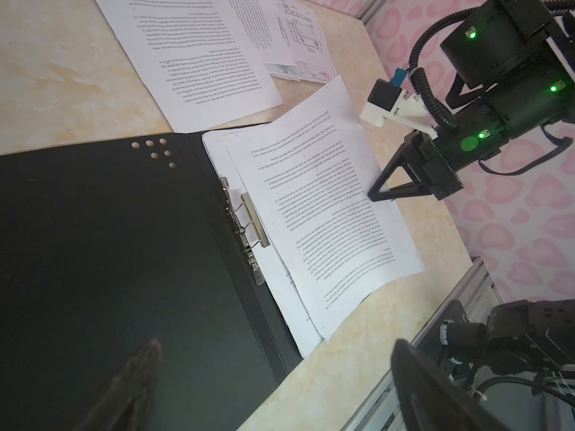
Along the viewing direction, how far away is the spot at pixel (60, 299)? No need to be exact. 19 cm
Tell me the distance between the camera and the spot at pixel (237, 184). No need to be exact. 32 cm
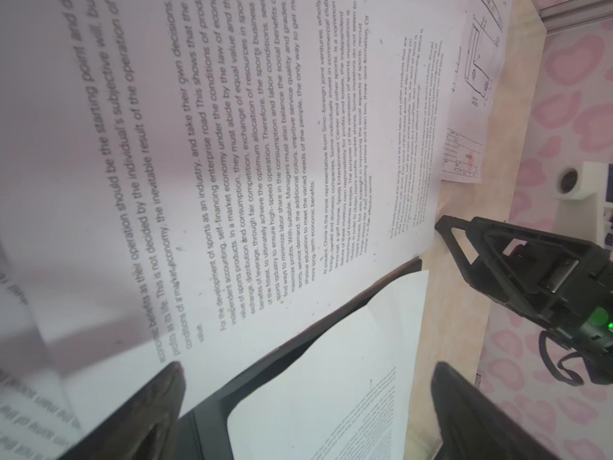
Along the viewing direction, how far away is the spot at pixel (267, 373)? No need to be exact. 15 cm
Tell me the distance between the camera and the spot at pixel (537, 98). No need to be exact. 49 cm
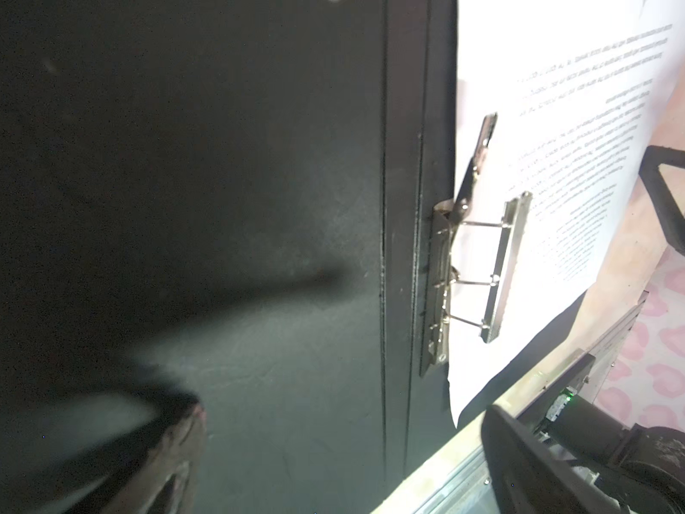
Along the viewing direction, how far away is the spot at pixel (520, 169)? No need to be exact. 14 cm
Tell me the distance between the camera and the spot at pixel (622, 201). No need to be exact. 24 cm
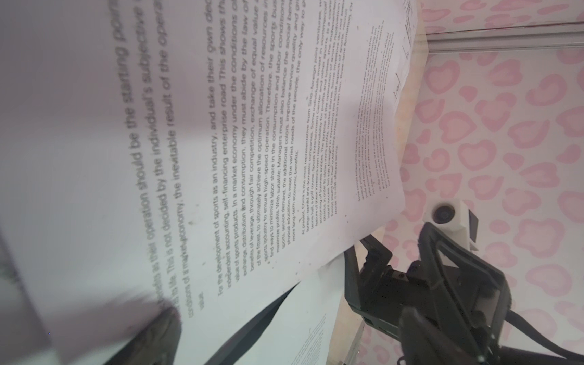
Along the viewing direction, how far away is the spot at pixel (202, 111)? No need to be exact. 8 cm
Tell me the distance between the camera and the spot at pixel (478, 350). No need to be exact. 14 cm
